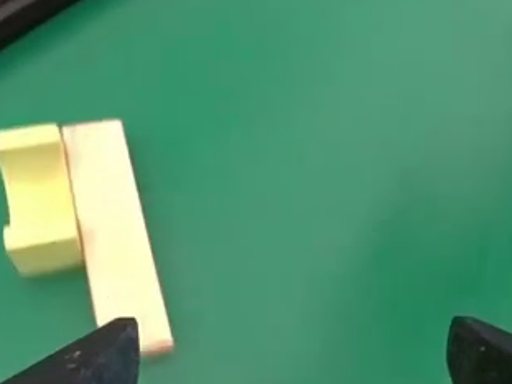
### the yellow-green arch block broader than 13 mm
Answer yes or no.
yes

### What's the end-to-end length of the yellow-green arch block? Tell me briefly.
66 mm end to end.

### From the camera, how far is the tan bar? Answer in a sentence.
That's 243 mm.

